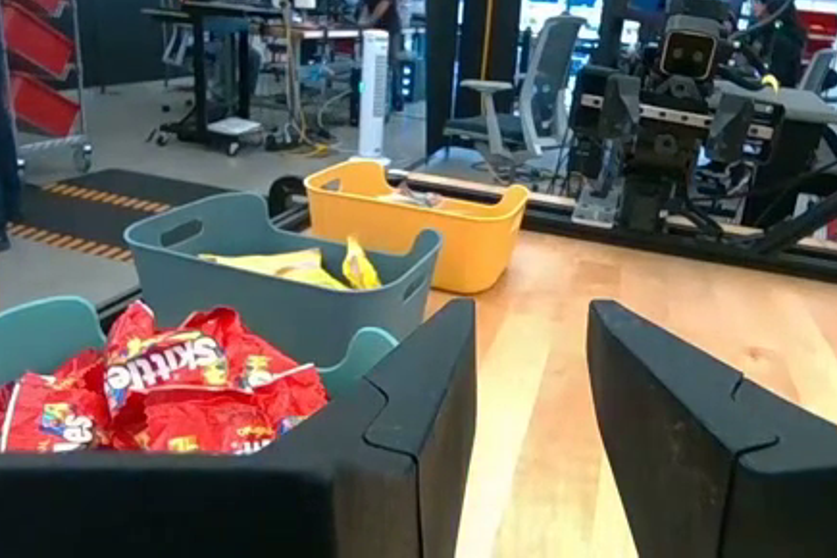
Q: Test item: indicate whether the yellow packet at [358, 270] is located left or right of the gripper. Answer in JSON.
A: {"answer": "left"}
Q: How far is it, along the gripper's heading, from the fingertips to the yellow packet at [358, 270] (m)? Answer in JSON.
A: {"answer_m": 0.329}
